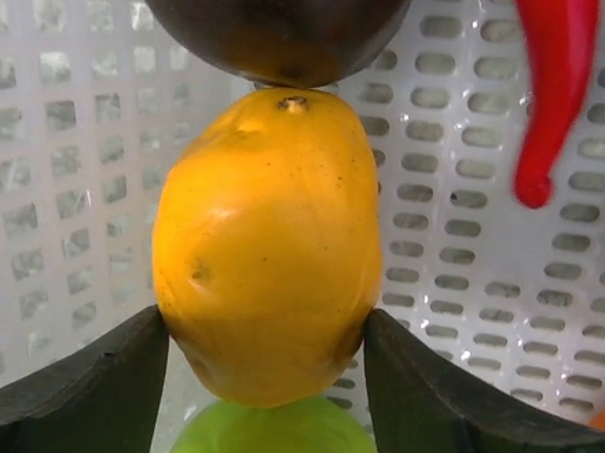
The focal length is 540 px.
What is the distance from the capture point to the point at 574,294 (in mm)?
168

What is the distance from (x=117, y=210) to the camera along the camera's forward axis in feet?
0.46

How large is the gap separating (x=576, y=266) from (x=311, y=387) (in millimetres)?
90

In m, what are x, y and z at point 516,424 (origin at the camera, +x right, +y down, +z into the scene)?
(0.028, 0.026, 0.070)

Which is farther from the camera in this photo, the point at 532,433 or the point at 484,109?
the point at 484,109

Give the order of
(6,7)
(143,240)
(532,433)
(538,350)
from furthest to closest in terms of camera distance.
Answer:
(538,350) → (143,240) → (6,7) → (532,433)

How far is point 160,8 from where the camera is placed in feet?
0.38

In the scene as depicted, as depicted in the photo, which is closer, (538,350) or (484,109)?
(484,109)

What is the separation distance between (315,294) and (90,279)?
0.196 feet

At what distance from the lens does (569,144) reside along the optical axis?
0.15m

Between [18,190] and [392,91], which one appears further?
[392,91]

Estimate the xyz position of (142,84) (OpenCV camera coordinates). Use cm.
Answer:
(-4.1, -3.6, 13.9)

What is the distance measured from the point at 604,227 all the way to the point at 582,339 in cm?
3.8

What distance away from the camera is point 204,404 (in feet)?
0.67

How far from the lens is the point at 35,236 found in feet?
0.39

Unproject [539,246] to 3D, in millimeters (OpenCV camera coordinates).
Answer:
(71, 6, 165)

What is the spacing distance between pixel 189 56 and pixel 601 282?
0.14 metres

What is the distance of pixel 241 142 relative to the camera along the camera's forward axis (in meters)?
0.12

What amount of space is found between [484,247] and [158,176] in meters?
0.10

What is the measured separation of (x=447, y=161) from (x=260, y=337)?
0.08 metres

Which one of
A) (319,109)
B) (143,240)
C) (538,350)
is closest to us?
(319,109)

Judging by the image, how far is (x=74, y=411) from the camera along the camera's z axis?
0.08 metres

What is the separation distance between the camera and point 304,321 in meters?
0.12
